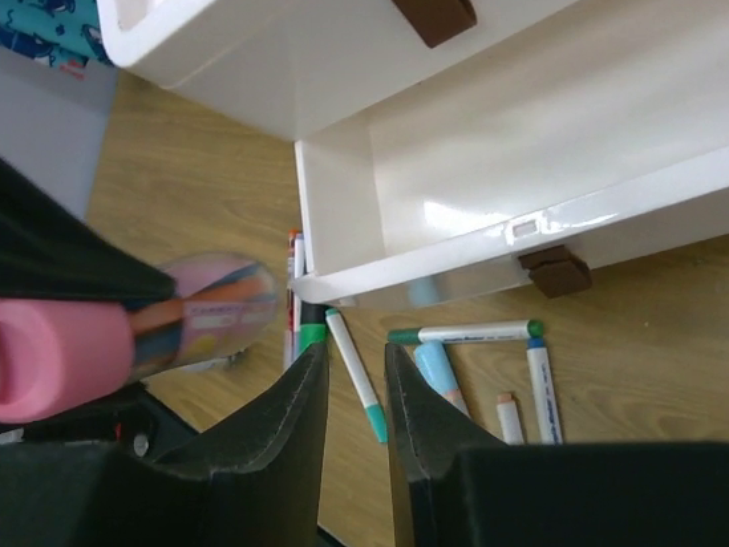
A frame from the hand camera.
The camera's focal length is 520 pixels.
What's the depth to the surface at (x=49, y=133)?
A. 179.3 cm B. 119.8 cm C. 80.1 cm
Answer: C
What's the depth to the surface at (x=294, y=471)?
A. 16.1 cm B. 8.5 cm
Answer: B
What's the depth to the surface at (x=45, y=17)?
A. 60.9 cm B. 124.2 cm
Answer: A
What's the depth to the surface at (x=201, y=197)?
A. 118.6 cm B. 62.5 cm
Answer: B
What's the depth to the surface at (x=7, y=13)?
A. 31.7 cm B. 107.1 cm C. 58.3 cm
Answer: C
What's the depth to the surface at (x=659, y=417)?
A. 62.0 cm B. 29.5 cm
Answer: B
